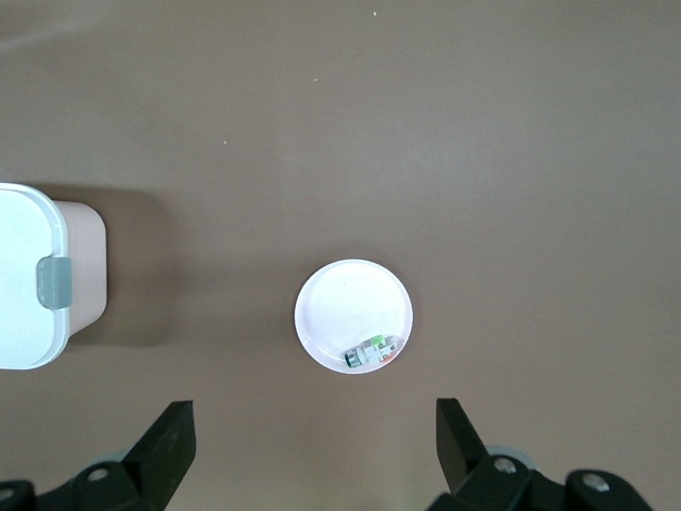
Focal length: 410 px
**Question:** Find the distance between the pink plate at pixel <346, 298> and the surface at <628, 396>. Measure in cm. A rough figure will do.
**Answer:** 49 cm

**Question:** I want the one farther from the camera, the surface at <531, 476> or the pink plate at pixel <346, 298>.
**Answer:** The pink plate at pixel <346, 298>

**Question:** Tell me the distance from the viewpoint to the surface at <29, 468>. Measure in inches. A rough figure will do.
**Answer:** 28 in

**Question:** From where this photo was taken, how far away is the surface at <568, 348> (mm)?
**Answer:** 658 mm

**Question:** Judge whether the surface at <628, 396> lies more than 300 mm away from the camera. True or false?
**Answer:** True

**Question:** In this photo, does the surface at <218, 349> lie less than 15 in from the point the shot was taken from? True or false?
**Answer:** False

